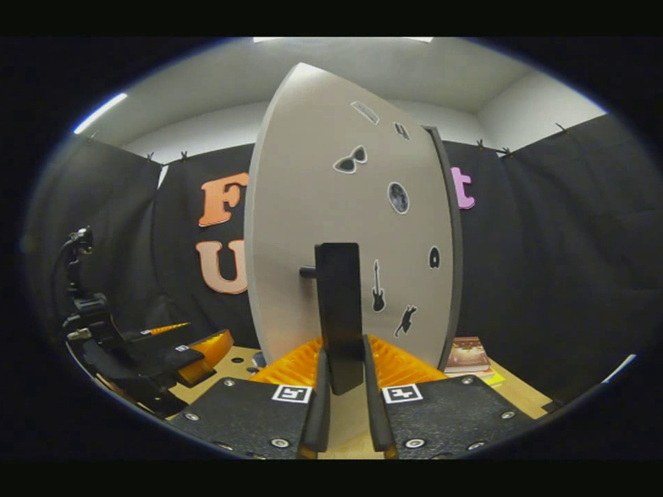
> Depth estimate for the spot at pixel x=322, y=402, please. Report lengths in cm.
7.0 centimeters
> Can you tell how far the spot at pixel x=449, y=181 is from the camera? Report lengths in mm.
324 millimeters
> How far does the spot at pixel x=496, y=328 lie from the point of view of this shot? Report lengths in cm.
74.0 centimeters
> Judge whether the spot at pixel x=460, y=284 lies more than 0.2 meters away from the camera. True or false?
true
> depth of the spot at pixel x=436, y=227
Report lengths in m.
0.291 meters
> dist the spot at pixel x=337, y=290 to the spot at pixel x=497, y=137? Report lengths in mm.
2262 millimeters
